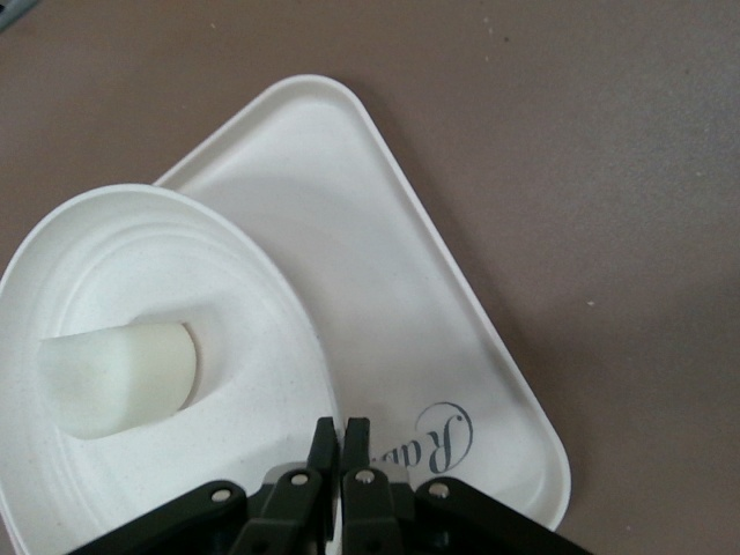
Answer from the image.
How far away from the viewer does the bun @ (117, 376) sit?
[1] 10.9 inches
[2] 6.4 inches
[2]
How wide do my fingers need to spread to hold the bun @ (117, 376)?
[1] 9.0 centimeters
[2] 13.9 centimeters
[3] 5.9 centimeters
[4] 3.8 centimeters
[4]
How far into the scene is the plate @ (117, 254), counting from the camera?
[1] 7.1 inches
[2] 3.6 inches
[1]
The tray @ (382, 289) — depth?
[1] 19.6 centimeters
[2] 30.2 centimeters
[1]
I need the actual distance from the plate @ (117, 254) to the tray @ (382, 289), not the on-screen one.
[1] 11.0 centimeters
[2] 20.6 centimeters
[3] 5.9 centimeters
[1]
